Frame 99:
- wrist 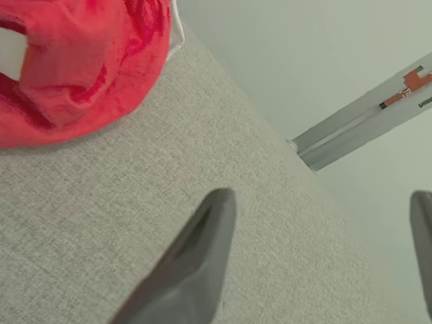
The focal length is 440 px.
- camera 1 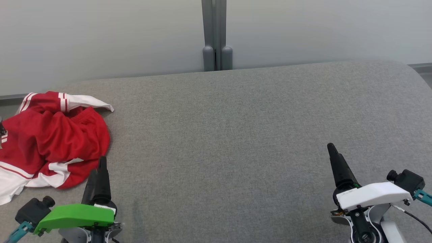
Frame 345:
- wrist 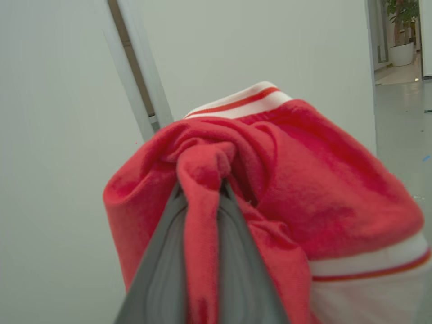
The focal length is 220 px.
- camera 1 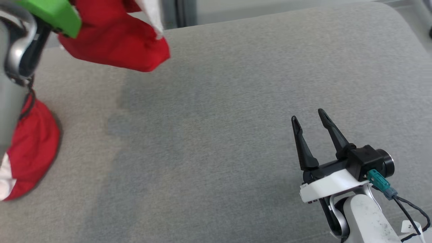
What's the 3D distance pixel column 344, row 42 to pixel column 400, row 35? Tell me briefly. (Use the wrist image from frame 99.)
Around 89 mm, point to point.

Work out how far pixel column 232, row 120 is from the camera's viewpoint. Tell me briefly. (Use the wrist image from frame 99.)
Around 390 mm.

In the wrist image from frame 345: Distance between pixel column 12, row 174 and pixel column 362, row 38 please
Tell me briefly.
Roughly 1239 mm in a straight line.

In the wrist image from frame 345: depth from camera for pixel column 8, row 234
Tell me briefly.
Roughly 396 mm.

